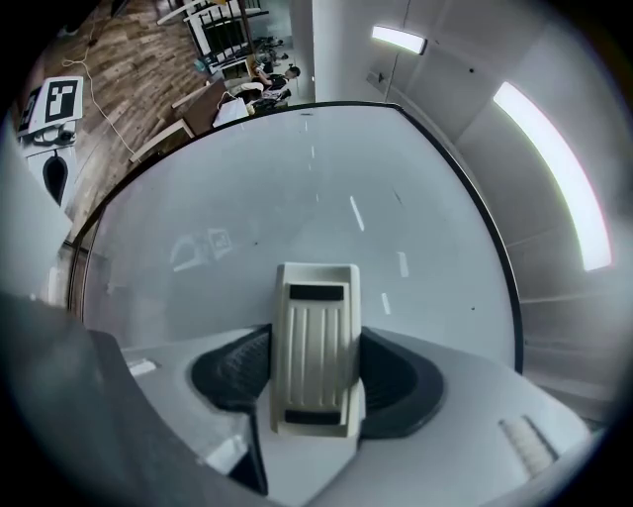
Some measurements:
Q: What depth would a depth sensor at the camera report for the eraser @ (x=316, y=348)?
1: 0.6 inches 2: 1.3 inches 3: 6.4 inches 4: 2.9 inches
A: 4
Q: Is the separation between the surface at (x=344, y=323) and the camera under 4 inches?
1: Yes 2: No
A: 1
Q: Could you estimate how far the surface at (x=414, y=302) is from the camera?
1: 4.4 inches 2: 6.5 inches
A: 1
Q: Which object has the greater depth, the surface at (x=443, y=308) or the surface at (x=329, y=320)?
1: the surface at (x=443, y=308) 2: the surface at (x=329, y=320)
A: 1
